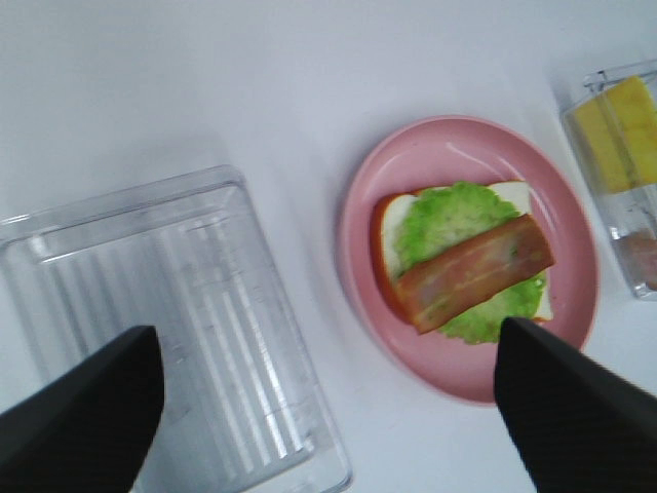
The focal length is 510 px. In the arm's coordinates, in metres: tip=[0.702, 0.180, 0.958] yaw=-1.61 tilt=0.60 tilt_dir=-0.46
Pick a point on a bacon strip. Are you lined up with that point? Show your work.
Bacon strip: pixel (450, 282)
Going straight down, the gripper lands at: (225, 330)
Gap right in the image ≈ 0.147 m
Gap up in the image ≈ 0.034 m
Image right, in the arm's axes = (cos(yaw), sin(yaw)) = (cos(-1.61), sin(-1.61)) = (-0.039, -0.999)
Image up, in the arm's axes = (-sin(yaw), cos(yaw)) = (0.999, -0.039)
Move = gap right * image right + gap up * image up = 0.147 * (-0.039, -0.999) + 0.034 * (0.999, -0.039) = (0.028, -0.148) m
Target = tip + move = (0.702, 0.180) + (0.028, -0.148) = (0.730, 0.032) m
Distance to move = sqrt(0.028^2 + (-0.148)^2) = 0.151 m
Lined up (within 0.02 m)? 0.151 >= 0.02, so no
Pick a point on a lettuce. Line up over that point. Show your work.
Lettuce: pixel (446, 216)
Going straight down, the gripper lands at: (225, 330)
Gap right in the image ≈ 0.149 m
Gap up in the image ≈ 0.082 m
Image right, in the arm's axes = (cos(yaw), sin(yaw)) = (cos(-1.61), sin(-1.61)) = (-0.039, -0.999)
Image up, in the arm's axes = (-sin(yaw), cos(yaw)) = (0.999, -0.039)
Move = gap right * image right + gap up * image up = 0.149 * (-0.039, -0.999) + 0.082 * (0.999, -0.039) = (0.076, -0.152) m
Target = tip + move = (0.702, 0.180) + (0.076, -0.152) = (0.778, 0.028) m
Distance to move = sqrt(0.076^2 + (-0.152)^2) = 0.170 m
Lined up before the move (within 0.02 m)? 0.170 >= 0.02, so no
